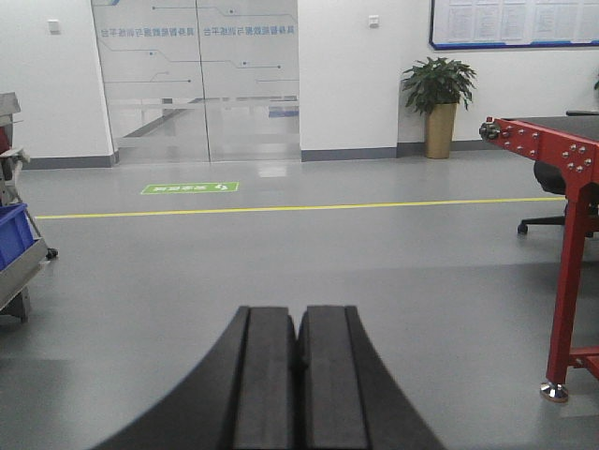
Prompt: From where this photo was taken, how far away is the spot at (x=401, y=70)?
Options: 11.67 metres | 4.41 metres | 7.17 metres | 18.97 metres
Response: 4.41 metres

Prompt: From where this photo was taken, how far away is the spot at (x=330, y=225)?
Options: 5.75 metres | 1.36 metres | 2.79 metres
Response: 2.79 metres

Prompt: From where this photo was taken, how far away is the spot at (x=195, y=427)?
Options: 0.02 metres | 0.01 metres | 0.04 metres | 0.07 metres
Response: 0.07 metres

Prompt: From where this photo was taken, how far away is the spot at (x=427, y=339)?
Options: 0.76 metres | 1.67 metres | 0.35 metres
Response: 1.67 metres

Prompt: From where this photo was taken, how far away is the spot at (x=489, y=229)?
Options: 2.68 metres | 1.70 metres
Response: 2.68 metres

